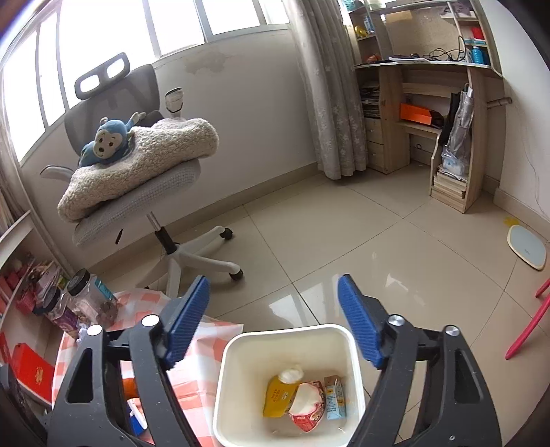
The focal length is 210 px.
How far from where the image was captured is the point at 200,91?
3.249ft

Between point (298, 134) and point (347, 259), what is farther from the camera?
point (298, 134)

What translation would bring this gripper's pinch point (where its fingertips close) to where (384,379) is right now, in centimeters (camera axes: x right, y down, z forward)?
(3.3, 1.1, -8.3)

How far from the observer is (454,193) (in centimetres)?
76.9

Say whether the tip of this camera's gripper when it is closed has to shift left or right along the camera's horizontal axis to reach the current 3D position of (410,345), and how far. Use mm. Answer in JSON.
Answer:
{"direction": "right", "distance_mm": 49}

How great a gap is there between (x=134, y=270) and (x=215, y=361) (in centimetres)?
106.9

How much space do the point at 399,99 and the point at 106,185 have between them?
60.50 inches

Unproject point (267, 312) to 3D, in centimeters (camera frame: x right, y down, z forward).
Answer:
(-2.5, 30.1, 68.8)

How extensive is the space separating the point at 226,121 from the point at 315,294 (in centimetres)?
104.7

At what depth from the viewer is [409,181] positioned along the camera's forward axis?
43.29 inches

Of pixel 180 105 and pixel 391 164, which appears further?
pixel 391 164

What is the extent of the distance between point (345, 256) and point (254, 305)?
396mm

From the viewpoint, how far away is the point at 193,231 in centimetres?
129.0

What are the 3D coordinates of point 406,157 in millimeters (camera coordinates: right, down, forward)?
(935, -476, 1241)

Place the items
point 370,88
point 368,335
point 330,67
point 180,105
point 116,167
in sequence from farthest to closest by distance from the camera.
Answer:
point 370,88 > point 330,67 > point 180,105 > point 116,167 > point 368,335

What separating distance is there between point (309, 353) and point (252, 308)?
0.393 metres

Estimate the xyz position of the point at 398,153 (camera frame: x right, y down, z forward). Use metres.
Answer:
(0.828, -0.476, 1.196)

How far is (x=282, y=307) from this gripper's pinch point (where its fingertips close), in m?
0.612

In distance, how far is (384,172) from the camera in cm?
123.6

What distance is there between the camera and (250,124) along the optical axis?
46.76 inches

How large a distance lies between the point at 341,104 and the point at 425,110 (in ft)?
1.727

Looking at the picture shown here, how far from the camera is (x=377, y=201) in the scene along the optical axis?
3.388ft

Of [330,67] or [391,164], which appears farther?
[391,164]

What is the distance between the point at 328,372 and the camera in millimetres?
392

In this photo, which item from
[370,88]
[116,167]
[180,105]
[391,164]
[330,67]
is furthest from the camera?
[391,164]

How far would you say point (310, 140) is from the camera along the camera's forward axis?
135.7 cm

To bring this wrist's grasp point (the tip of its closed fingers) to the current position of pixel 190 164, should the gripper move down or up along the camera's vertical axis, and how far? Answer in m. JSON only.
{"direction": "up", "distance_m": 0.208}
